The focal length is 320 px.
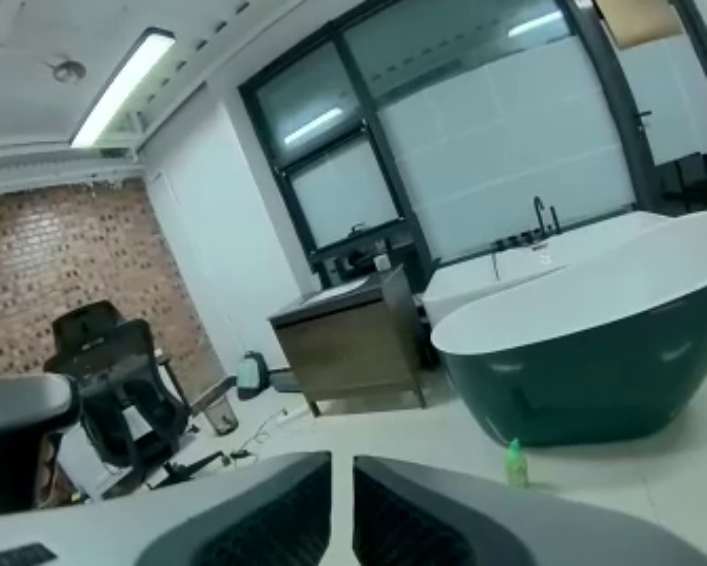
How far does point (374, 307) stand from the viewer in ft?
5.165

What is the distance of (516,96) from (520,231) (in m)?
0.913

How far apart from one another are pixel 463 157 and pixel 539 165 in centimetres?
51.5

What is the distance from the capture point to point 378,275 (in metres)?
1.804

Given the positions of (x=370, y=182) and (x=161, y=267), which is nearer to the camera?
(x=370, y=182)

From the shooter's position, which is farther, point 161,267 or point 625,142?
point 161,267

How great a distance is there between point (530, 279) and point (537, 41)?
1.655 meters

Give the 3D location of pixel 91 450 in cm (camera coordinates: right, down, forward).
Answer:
(-165.4, 104.2, 150.2)

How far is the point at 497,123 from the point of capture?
1943 mm

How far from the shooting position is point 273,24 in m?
1.892

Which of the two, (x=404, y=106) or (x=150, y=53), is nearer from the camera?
(x=150, y=53)

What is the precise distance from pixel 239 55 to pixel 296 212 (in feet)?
4.347

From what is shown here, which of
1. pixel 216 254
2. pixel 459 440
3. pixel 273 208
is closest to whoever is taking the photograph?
pixel 459 440

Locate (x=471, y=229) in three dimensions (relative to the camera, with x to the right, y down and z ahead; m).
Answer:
(0.845, -0.390, 2.208)

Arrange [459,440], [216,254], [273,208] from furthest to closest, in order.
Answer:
[216,254]
[273,208]
[459,440]

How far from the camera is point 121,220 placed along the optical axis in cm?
258.4

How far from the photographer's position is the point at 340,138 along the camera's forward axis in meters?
2.309

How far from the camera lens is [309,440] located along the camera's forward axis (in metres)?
1.736

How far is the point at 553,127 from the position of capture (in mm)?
1811

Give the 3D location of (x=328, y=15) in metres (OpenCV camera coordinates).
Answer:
(-0.173, -1.979, 1.989)

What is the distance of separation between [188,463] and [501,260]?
2.563 metres

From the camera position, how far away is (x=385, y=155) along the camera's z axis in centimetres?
222.6

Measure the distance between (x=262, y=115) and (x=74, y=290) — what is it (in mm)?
2151
